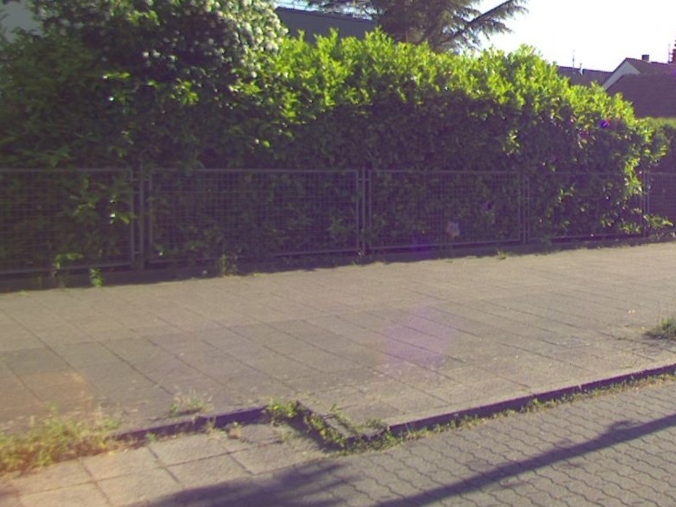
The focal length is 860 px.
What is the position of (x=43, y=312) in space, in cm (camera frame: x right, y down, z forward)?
(-221, 41, 739)

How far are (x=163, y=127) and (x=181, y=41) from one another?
33.6 inches

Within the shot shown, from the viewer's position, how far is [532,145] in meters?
11.6

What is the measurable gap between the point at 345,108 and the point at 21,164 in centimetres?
334

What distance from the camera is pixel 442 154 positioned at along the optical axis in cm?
1076

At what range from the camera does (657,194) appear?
13032 mm

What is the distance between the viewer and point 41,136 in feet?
28.4

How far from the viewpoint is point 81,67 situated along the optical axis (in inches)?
344

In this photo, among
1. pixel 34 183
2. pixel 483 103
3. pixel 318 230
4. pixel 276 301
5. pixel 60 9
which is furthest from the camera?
pixel 483 103

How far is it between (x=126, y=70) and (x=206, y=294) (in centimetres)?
235

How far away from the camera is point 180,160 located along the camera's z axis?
9050 millimetres

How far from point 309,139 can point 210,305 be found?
2.91 meters

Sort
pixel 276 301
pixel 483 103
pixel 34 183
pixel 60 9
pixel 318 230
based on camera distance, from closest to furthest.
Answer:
pixel 276 301 → pixel 34 183 → pixel 60 9 → pixel 318 230 → pixel 483 103

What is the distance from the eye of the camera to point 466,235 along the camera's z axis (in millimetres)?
11126

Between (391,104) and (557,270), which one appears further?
(391,104)

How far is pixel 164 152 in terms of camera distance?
9.42 metres

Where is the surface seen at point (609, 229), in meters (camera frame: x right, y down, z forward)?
(4.01, -0.31, 12.42)

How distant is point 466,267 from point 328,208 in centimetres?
171

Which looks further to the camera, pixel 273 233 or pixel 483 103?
pixel 483 103

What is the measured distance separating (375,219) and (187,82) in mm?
2693

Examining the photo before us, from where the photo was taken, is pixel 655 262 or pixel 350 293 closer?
pixel 350 293

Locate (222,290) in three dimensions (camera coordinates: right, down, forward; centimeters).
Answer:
(-99, 31, 820)

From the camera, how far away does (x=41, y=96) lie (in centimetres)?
868
